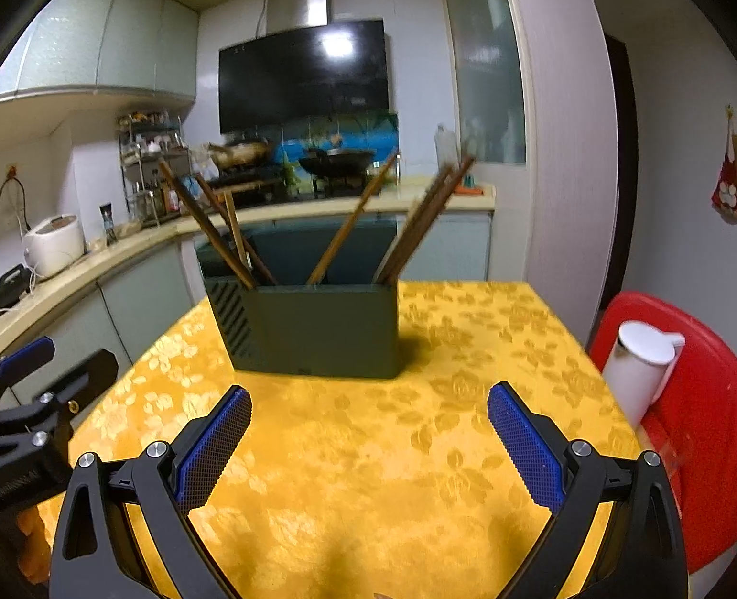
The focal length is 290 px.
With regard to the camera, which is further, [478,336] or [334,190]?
[334,190]

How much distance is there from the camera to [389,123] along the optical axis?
126.7 centimetres

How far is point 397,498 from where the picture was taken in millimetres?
189

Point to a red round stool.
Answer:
(707,447)

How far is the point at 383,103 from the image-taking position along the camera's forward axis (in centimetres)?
112.1

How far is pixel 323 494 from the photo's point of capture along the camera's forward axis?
0.638 feet

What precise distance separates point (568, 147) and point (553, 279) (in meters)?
0.37

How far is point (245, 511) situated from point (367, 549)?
101 mm

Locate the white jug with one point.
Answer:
(635, 370)

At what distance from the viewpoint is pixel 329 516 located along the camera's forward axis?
17.6 cm

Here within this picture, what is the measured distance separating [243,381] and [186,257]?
960 mm

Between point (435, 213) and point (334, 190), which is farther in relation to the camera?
point (334, 190)

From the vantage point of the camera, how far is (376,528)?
0.545ft

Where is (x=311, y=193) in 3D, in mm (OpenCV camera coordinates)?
(-232, -435, 1143)

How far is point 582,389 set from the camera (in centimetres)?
26.1

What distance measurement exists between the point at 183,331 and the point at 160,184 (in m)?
1.16

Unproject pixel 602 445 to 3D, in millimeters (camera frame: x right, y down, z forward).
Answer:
(226, 139, 190)

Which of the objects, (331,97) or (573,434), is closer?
(573,434)

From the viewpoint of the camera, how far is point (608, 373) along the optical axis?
1.311 feet
